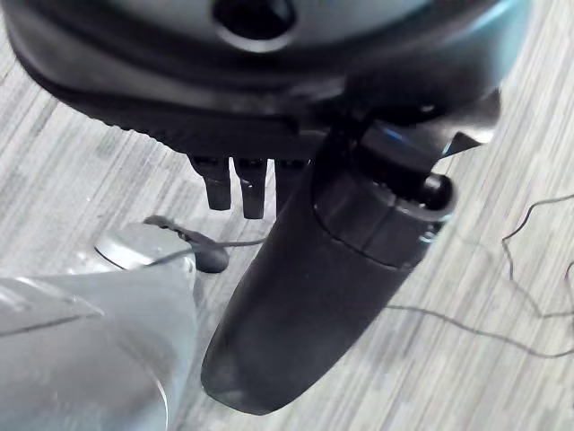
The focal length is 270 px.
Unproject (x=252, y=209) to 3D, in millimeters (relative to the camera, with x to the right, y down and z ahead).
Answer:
(-30, -11, 171)

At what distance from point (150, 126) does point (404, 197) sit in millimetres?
67

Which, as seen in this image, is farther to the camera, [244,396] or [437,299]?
[437,299]

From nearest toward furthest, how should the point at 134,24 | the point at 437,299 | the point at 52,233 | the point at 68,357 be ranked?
1. the point at 134,24
2. the point at 68,357
3. the point at 52,233
4. the point at 437,299

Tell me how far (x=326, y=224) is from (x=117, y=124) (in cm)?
6.4

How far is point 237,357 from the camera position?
0.378 ft

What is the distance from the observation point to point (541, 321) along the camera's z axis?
82.6cm

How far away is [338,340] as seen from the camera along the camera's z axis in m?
0.09

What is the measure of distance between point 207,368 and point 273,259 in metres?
0.10

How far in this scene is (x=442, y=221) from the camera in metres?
0.06

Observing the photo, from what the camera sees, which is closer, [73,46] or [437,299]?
[73,46]

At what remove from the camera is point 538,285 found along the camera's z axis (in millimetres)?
820

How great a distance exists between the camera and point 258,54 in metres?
0.05

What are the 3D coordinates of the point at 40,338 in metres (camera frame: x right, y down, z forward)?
(-0.118, 0.050, 0.122)

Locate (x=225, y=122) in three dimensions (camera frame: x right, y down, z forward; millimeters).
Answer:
(-17, -24, 63)

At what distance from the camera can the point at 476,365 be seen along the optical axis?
2.583ft

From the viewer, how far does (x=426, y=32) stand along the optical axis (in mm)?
43

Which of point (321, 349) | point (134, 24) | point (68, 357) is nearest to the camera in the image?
point (134, 24)

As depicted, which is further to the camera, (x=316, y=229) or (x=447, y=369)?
(x=447, y=369)

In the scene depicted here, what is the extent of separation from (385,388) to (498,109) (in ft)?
2.73

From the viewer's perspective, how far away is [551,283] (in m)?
0.83

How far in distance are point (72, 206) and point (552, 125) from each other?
1279 millimetres

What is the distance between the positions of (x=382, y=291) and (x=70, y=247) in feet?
2.15
